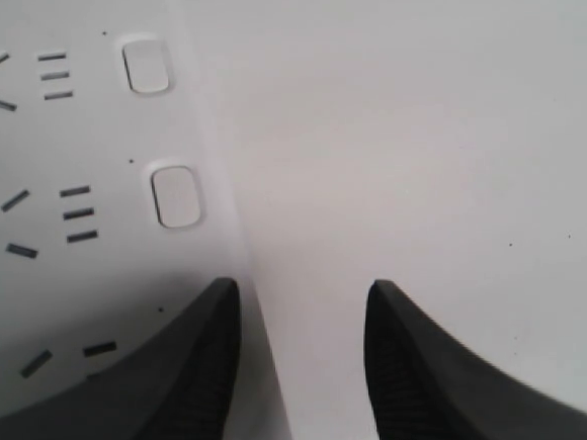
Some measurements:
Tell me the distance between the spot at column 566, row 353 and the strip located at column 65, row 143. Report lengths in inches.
It comes to 7.1 inches.
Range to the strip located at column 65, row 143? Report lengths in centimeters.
Somewhere near 13.9 centimeters.
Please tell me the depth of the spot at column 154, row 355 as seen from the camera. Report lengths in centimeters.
It's roughly 8.4 centimeters from the lens.
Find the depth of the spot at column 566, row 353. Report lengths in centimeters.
I'd estimate 18.3 centimeters.
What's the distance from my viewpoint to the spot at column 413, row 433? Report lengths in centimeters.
Its depth is about 8.5 centimeters.
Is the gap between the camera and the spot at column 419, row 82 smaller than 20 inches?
yes
